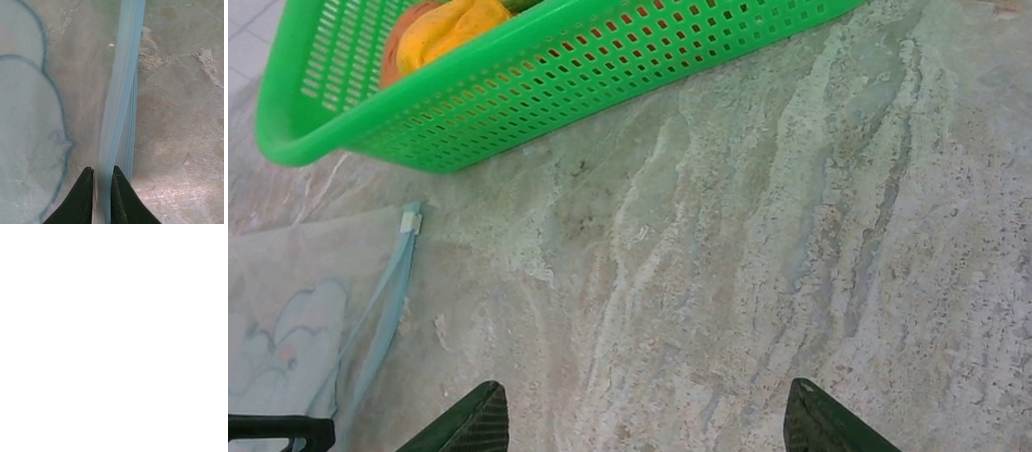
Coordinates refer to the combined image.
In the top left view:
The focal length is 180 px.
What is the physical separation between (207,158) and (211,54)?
0.199 ft

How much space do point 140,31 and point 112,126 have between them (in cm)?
5.7

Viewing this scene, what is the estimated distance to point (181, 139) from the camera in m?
0.111

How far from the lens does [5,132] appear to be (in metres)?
0.109

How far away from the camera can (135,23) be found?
0.105 m

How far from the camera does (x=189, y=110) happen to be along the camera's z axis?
11.0 centimetres

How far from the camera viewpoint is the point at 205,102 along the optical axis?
0.359 feet

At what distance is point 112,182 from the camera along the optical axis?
0.247ft

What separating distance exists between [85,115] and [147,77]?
0.139ft

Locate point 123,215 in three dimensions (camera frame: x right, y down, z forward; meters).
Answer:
(0.003, 0.031, 0.055)

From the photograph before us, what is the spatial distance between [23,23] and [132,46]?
0.066m

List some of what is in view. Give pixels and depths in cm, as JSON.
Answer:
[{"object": "zipper", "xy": [121, 93], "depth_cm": 10.8}]

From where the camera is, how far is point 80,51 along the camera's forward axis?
0.106 metres

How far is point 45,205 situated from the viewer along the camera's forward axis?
0.114 meters

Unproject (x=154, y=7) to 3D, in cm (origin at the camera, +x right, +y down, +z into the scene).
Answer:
(2.4, -5.9, 10.4)
